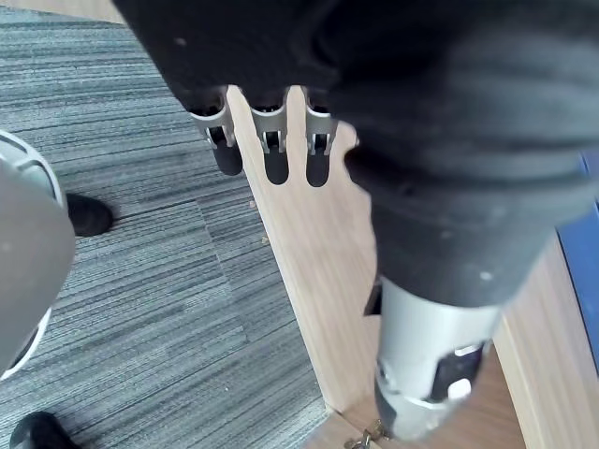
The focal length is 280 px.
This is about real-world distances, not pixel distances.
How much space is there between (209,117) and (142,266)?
0.50 meters

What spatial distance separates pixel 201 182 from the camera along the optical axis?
0.60 m

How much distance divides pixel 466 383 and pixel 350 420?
0.62 meters

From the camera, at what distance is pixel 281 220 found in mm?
607

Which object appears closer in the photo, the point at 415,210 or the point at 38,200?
the point at 415,210

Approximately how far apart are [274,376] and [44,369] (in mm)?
402

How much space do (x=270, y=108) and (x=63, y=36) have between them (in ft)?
2.14

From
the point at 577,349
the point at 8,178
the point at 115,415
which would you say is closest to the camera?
the point at 8,178

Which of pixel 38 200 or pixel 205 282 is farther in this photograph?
pixel 205 282

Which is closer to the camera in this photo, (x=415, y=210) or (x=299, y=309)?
(x=415, y=210)

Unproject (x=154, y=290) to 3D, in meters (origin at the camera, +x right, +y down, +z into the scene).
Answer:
(-0.290, 0.110, 0.538)

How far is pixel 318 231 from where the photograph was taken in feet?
2.11

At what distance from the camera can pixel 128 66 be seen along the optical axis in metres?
0.57

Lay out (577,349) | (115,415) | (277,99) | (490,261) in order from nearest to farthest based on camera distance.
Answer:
(490,261), (277,99), (577,349), (115,415)

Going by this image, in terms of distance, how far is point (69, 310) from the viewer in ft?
1.56

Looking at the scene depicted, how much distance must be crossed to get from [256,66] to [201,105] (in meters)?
0.06

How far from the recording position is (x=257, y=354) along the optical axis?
60.9 cm

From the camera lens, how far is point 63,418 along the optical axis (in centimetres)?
45.3

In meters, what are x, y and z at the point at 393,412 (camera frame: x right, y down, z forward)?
(0.022, 0.047, 0.074)

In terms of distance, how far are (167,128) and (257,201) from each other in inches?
9.24

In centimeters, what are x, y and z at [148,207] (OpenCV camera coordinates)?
(-31.0, -4.9, 55.1)

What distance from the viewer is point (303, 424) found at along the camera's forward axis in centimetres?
63.6

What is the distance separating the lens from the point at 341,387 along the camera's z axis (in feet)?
2.04
